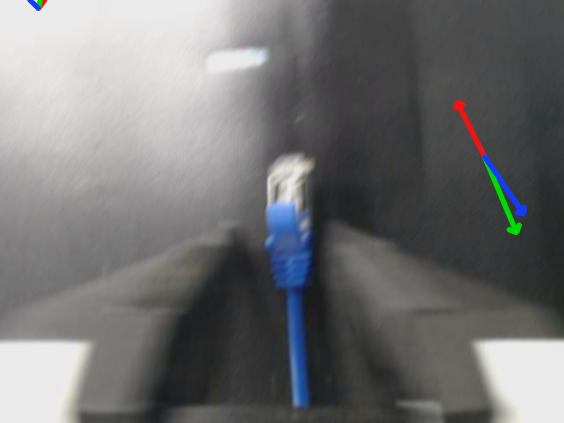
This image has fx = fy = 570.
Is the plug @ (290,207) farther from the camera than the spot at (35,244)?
nope
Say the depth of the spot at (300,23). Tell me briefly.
The spot at (300,23) is at a depth of 18.4 cm.
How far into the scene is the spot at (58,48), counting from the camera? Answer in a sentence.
Measured from the camera, the spot at (58,48) is 19.2 cm away.
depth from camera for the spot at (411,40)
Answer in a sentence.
In camera coordinates, the spot at (411,40) has a depth of 18.0 cm.
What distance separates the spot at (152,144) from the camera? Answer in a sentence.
Relative to the camera, the spot at (152,144) sits at a depth of 18.2 cm.
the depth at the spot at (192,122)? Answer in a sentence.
Relative to the camera, the spot at (192,122) sits at a depth of 18.2 cm.
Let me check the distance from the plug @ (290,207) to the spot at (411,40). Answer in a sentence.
The spot at (411,40) lies at a distance from the plug @ (290,207) of about 7.2 cm.
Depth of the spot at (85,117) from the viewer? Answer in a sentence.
In camera coordinates, the spot at (85,117) has a depth of 18.6 cm.
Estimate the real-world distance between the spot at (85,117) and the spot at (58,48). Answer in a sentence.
A straight line from the spot at (85,117) to the spot at (58,48) would be 2.7 cm long.
